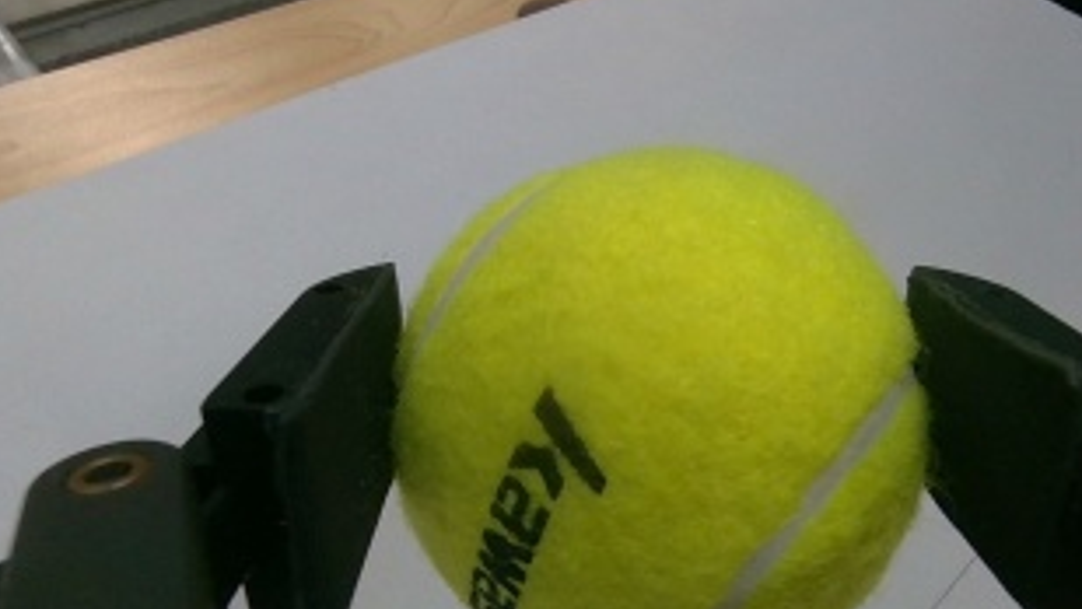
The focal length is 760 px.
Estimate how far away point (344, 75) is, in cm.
36.4
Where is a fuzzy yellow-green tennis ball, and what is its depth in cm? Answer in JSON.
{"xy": [660, 411], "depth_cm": 6.1}
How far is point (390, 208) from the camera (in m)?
0.281
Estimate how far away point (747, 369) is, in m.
0.062
